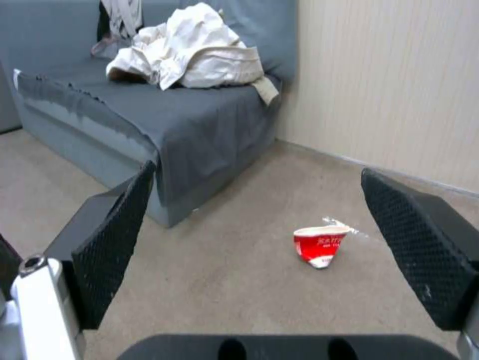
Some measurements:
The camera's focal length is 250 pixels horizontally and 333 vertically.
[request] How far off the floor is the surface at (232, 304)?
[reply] 0.0 in.
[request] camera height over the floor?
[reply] 18.9 in.
